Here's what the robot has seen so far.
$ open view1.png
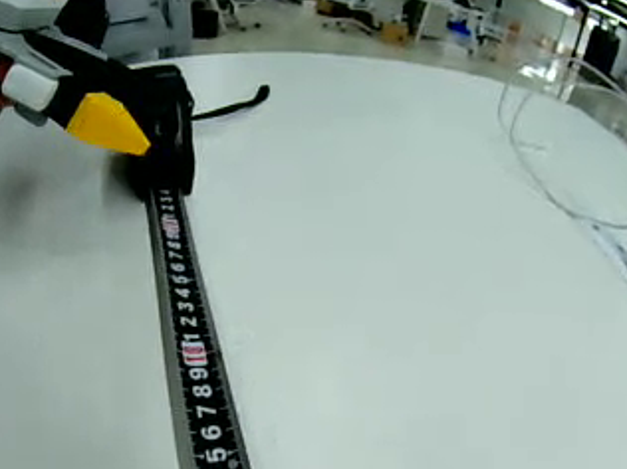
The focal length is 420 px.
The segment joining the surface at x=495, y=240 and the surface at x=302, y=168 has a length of 0.16 metres.
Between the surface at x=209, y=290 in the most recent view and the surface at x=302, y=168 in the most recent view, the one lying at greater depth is the surface at x=302, y=168 in the most recent view.
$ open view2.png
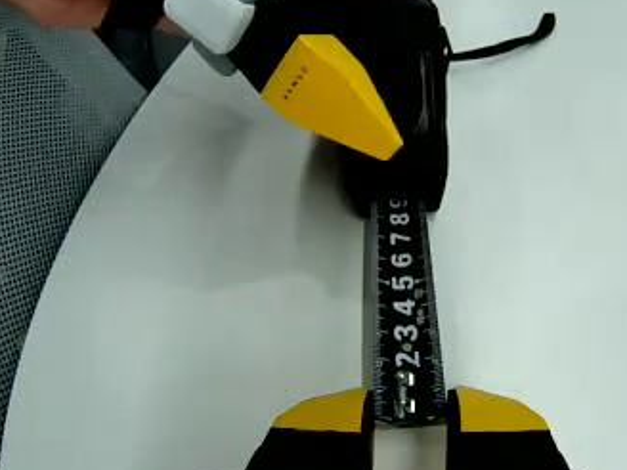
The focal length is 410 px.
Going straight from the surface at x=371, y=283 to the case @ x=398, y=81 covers 0.08 metres.
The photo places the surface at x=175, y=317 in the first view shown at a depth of 0.19 metres.
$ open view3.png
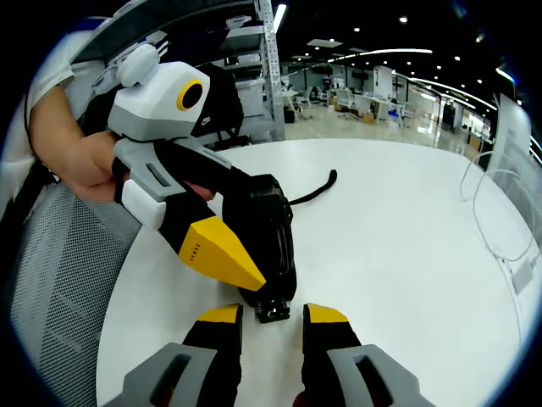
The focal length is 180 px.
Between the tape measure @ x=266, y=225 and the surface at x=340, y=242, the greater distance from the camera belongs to the surface at x=340, y=242.
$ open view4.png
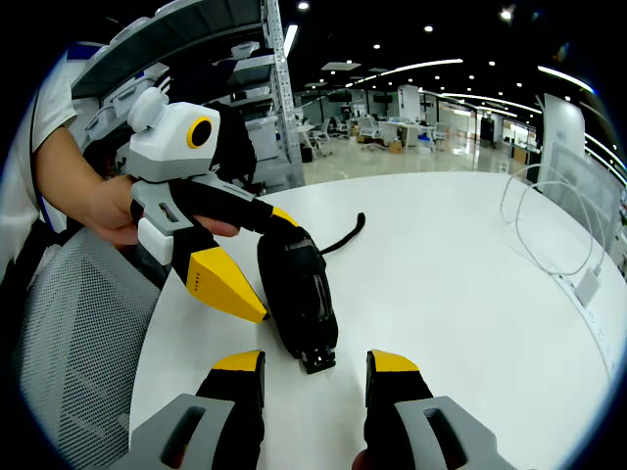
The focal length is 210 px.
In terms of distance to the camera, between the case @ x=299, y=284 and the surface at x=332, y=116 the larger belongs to the surface at x=332, y=116.
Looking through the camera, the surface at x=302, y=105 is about 4.56 metres away.
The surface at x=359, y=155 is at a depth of 3.63 metres.
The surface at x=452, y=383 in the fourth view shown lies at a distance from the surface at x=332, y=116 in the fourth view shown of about 5.83 metres.
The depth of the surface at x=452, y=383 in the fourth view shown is 0.11 metres.
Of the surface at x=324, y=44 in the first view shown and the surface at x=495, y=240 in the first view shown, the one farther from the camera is the surface at x=324, y=44 in the first view shown.
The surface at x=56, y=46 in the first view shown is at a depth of 0.24 metres.
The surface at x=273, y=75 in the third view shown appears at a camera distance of 0.66 metres.
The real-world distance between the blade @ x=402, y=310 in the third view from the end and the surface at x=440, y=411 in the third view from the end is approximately 0.04 metres.
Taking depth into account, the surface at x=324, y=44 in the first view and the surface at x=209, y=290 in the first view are 3.69 metres apart.
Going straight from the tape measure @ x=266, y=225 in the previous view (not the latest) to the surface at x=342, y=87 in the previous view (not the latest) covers 5.78 metres.
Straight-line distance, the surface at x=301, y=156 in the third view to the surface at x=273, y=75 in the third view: 0.61 metres.
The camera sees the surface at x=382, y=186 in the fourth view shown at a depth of 0.44 metres.
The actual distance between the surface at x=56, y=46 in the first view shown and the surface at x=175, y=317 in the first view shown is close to 0.22 metres.
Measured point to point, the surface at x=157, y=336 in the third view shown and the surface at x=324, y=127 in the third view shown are 3.56 metres apart.
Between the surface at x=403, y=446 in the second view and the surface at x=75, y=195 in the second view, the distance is 0.27 metres.
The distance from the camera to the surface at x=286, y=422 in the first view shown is 0.17 metres.
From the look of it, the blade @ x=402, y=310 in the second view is 0.13 metres from the camera.
